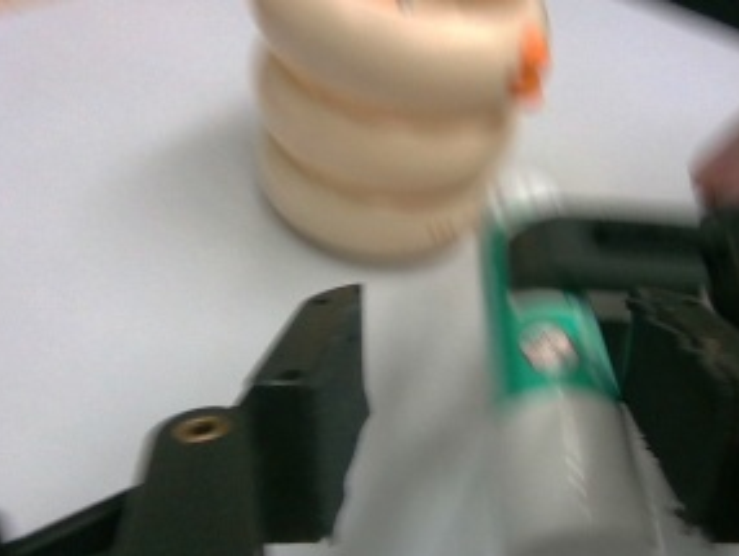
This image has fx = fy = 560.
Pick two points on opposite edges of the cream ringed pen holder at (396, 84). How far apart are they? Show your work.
True size ≈ 9.1 cm
Opposite edges: (264, 130), (512, 130)
Size in pixels = 512 − 264 = 248 px
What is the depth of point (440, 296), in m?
0.230
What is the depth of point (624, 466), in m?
0.089
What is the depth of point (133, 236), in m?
0.215
